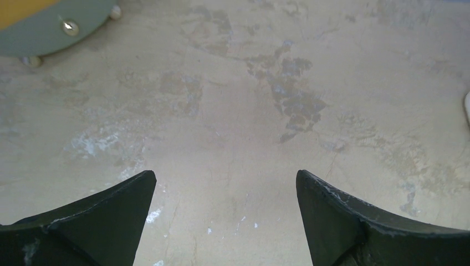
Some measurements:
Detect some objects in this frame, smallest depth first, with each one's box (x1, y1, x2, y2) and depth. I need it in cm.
1. green round metal object: [0, 0, 120, 58], 34.2 cm
2. white plastic object: [109, 5, 122, 20], 41.1 cm

